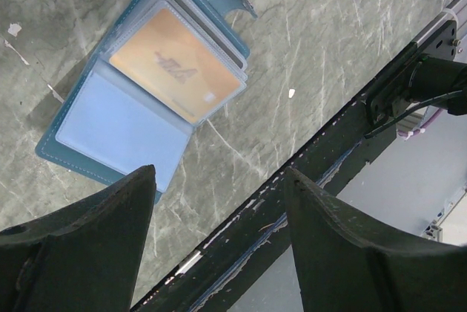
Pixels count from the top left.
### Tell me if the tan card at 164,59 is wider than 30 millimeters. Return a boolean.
true

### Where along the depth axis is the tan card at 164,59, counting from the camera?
I'd say 224 millimeters.

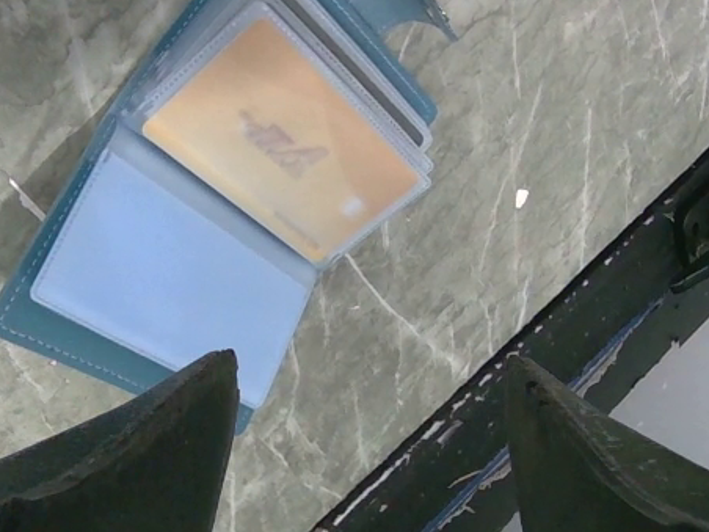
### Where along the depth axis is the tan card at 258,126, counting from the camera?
I'd say 223 millimeters.

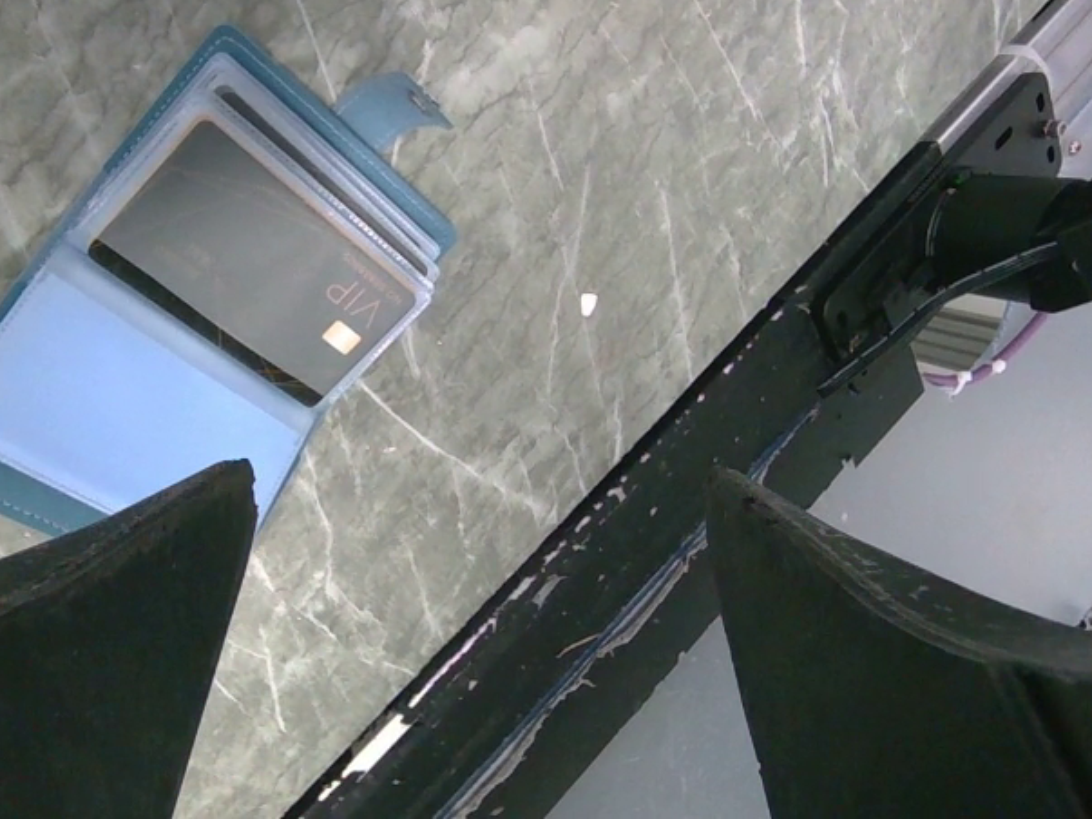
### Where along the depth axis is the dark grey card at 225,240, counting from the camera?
I'd say 234 millimeters.

